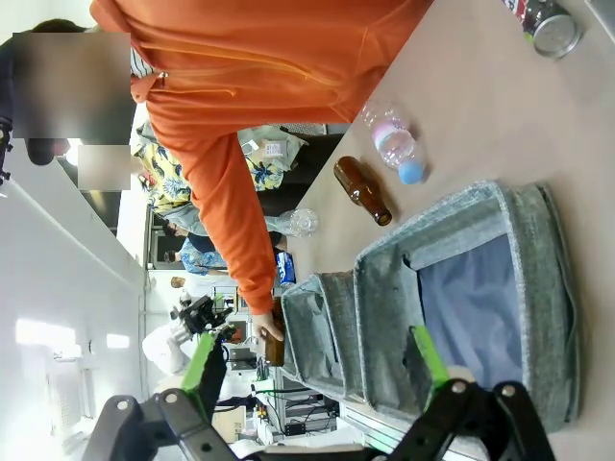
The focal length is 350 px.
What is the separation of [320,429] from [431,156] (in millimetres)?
2291

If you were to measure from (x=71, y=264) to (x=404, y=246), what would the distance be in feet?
11.408

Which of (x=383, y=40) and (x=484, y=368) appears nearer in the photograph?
(x=484, y=368)

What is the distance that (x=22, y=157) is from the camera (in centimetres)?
201.3

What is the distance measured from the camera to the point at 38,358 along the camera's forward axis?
1.995 m

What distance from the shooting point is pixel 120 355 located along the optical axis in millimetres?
3791

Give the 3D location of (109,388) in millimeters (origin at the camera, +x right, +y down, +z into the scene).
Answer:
(-2268, 1730, 3226)

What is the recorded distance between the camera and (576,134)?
0.727 feet

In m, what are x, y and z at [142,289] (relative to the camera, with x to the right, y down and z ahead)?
(-2.667, 0.849, 5.117)

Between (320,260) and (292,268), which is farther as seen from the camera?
(292,268)

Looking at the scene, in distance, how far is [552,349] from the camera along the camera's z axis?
199 mm

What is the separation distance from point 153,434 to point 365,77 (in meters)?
0.611

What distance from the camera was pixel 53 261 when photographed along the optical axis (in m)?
2.511

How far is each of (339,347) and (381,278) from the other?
13.6 centimetres

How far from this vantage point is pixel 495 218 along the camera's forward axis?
12.35 inches

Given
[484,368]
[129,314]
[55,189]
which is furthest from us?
[129,314]

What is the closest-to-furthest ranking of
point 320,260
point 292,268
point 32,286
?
point 320,260, point 292,268, point 32,286

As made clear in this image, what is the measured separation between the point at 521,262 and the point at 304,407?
2.449m

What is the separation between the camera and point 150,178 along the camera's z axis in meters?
1.284

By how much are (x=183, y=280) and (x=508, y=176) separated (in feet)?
17.851

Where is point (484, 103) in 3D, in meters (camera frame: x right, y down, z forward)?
(0.197, -0.149, 0.331)

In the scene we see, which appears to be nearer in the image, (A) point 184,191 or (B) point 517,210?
(B) point 517,210

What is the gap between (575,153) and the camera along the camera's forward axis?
225 millimetres
